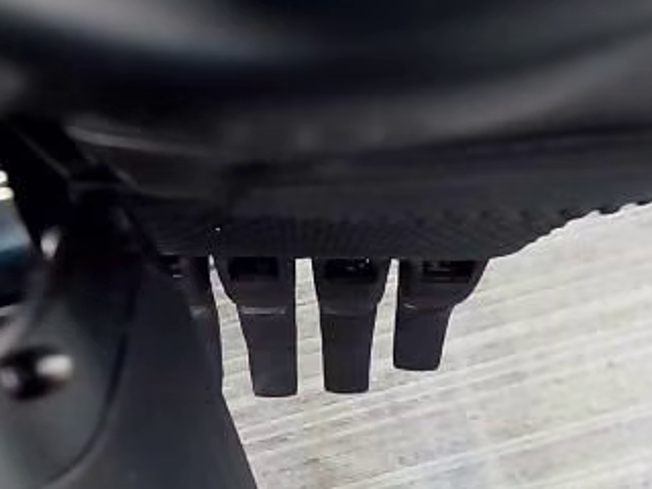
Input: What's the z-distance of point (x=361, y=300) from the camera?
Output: Roughly 14.0cm.
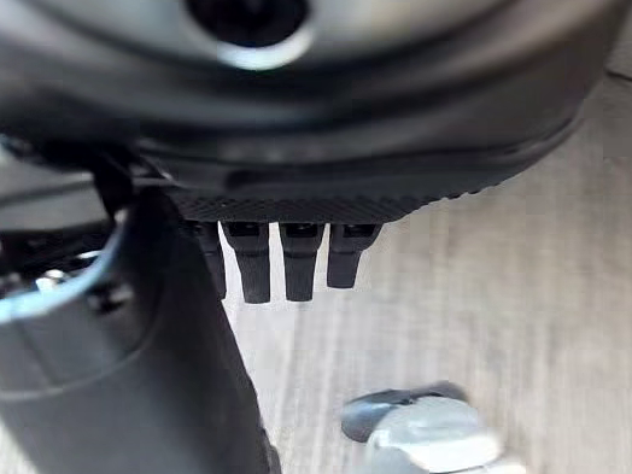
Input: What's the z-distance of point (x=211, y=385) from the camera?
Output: Roughly 6.8cm.
